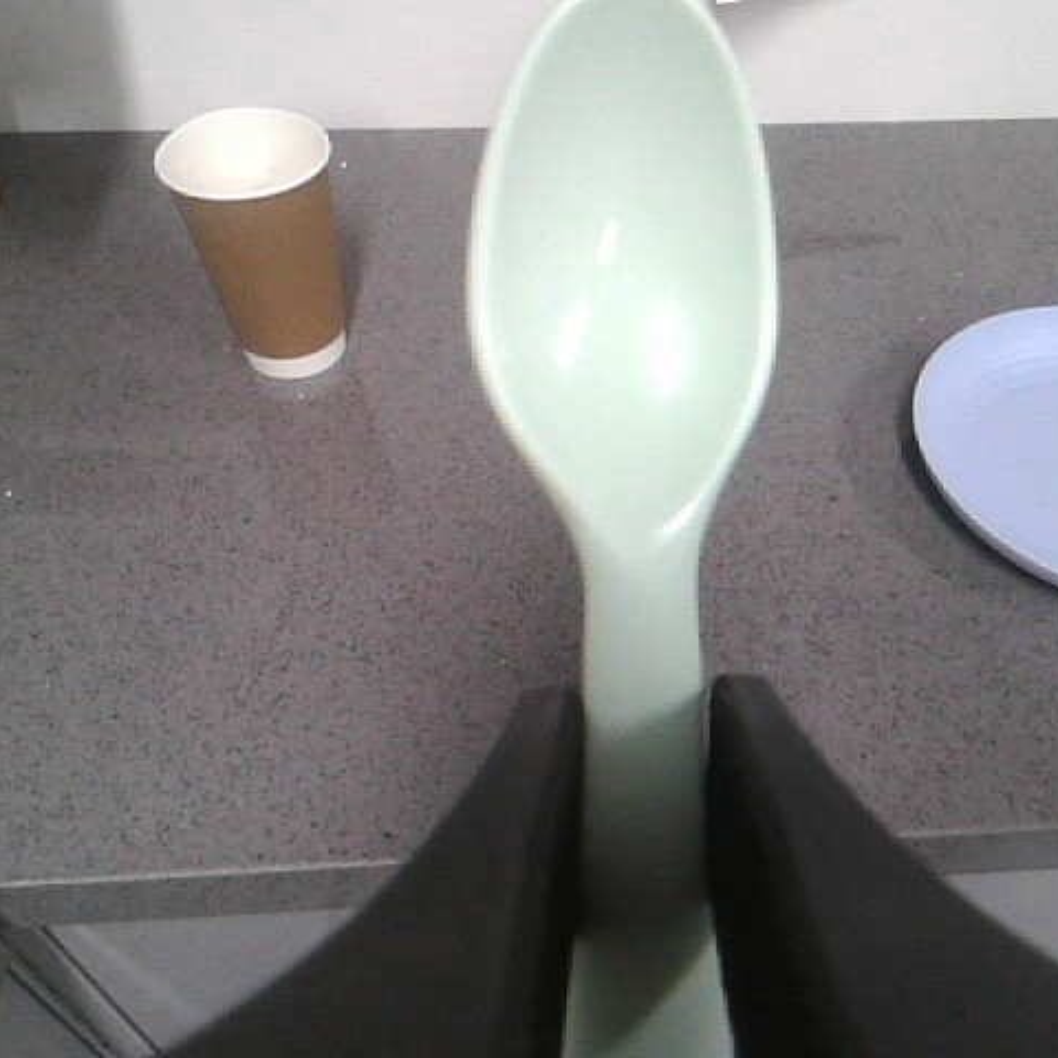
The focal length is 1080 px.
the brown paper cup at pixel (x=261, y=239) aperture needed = 7.7 centimeters
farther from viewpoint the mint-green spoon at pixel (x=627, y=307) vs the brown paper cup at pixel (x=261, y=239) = the brown paper cup
